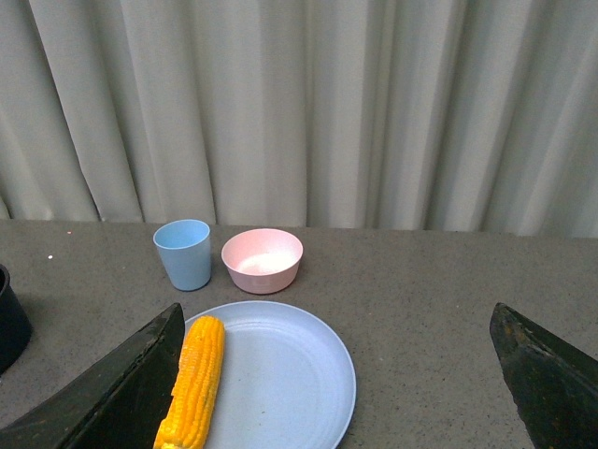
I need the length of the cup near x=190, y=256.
Approximately 102mm.
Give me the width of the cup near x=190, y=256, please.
My estimate is 65mm.
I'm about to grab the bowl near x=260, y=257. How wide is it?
That'd be about 112mm.
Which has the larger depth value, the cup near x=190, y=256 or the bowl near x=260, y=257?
The bowl sits farther back.
